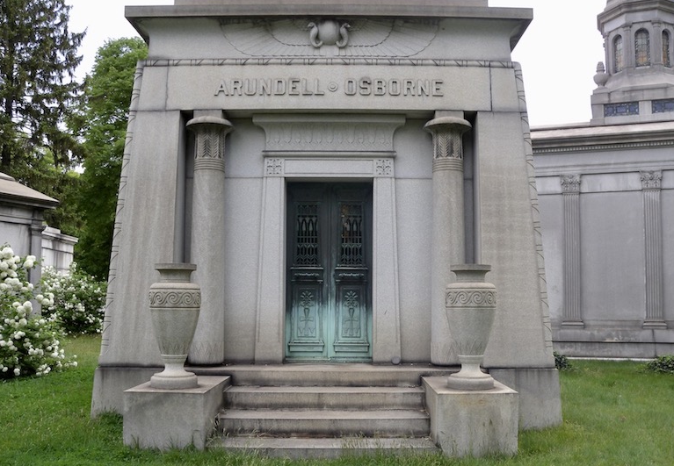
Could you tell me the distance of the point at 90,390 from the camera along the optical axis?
884 cm

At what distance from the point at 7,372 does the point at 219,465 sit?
21.9 feet

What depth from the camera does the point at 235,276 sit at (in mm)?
7890

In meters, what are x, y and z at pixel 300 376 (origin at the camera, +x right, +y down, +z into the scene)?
(-0.43, 1.71, 7.18)

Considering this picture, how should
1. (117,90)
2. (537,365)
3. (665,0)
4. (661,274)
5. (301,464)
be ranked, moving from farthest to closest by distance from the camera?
(117,90), (665,0), (661,274), (537,365), (301,464)

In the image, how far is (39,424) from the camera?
6791 mm

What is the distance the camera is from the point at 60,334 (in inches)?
446

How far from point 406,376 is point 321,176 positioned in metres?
2.80

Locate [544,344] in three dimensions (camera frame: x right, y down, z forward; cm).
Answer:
(255, 137, 741)

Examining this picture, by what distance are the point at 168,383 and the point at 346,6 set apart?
5.16m

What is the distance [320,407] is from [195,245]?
2.57m

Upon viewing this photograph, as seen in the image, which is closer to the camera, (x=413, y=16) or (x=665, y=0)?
(x=413, y=16)

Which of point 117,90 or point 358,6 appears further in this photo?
point 117,90

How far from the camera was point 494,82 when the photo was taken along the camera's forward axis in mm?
7894

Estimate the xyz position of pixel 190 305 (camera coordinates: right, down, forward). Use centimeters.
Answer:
(-153, 76, 625)

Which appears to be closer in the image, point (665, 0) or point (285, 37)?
point (285, 37)

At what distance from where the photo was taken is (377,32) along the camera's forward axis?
8.05 m

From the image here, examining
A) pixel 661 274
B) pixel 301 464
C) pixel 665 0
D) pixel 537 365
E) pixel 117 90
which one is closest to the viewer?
pixel 301 464

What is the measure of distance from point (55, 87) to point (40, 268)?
13343 mm

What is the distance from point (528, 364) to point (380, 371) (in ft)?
5.99

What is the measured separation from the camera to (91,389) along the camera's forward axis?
909cm

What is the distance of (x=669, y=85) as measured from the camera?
58.7 ft

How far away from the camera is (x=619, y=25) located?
1934cm
